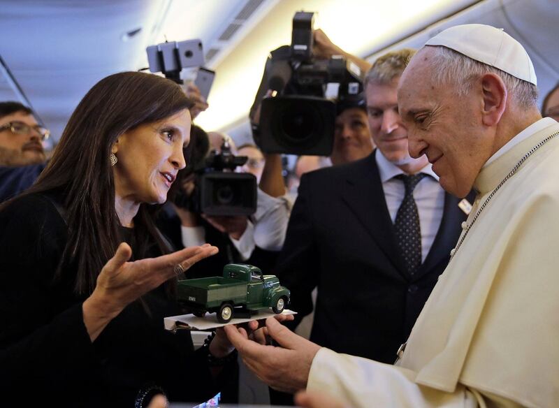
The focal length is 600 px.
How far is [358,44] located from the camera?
218 inches

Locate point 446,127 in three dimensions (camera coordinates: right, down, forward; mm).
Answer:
(502, -230, 1819)

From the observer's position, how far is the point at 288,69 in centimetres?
322

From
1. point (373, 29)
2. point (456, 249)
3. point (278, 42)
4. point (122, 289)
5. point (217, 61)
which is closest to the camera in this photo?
point (122, 289)

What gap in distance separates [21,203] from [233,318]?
27.4 inches

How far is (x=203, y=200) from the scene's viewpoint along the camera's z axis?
10.1 ft

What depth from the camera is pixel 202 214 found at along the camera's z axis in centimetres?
330

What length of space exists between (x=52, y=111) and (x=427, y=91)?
941 centimetres

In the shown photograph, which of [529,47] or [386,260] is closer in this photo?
[386,260]

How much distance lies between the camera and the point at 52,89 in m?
8.48

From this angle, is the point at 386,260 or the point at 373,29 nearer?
the point at 386,260

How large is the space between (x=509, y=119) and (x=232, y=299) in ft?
3.17

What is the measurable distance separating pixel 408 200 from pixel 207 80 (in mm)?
1310

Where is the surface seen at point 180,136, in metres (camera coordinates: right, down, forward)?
(-0.33, -0.23, 2.04)

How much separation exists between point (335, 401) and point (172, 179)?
3.29ft

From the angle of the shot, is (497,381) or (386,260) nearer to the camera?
(497,381)

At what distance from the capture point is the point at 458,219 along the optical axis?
2.65 m

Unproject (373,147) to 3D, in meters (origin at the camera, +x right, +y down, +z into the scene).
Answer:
(0.60, -0.36, 3.85)

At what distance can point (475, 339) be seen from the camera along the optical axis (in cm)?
154

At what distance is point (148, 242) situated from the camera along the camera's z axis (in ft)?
7.43

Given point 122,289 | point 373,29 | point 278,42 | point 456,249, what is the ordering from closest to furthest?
point 122,289 → point 456,249 → point 373,29 → point 278,42

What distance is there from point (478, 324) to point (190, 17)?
4868 millimetres

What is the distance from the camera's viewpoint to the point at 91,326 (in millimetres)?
1525
